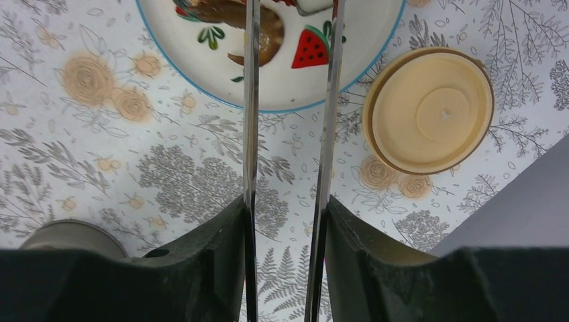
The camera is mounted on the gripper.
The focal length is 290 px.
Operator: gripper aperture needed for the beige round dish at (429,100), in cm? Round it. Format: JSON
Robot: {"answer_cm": 11}
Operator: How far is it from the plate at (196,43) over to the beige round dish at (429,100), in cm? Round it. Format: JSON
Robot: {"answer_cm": 20}
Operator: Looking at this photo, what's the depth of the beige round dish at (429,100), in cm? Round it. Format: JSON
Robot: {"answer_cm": 25}
